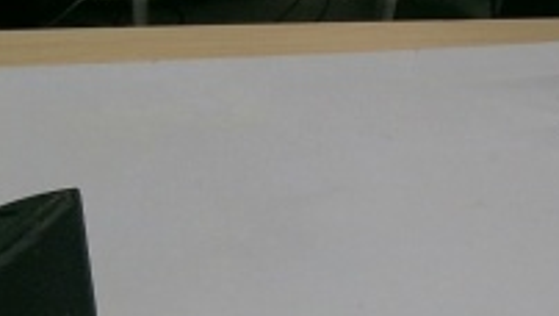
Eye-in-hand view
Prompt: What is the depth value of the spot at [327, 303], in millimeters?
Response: About 250 millimeters.

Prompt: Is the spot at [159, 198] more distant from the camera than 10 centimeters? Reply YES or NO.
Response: YES

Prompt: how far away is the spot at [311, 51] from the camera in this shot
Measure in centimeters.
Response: Approximately 47.7 centimeters.

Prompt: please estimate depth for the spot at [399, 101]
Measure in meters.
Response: Roughly 0.399 meters.

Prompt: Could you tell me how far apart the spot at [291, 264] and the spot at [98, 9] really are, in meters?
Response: Estimated: 1.520 meters.

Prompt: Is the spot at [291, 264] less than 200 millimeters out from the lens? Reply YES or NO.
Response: NO

